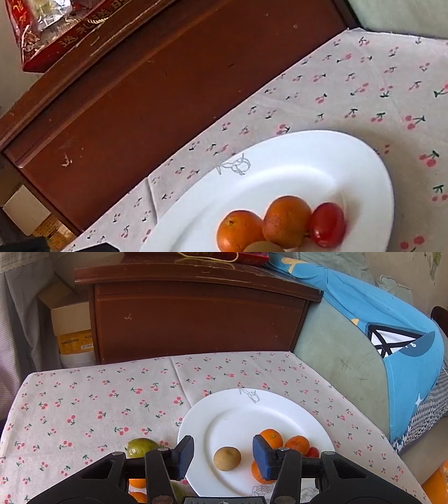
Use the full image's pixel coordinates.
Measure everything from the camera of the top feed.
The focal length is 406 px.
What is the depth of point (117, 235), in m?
0.388
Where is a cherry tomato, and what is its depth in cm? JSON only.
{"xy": [327, 223], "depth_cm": 21.5}
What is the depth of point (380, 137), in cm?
27.5
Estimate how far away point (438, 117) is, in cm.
25.5
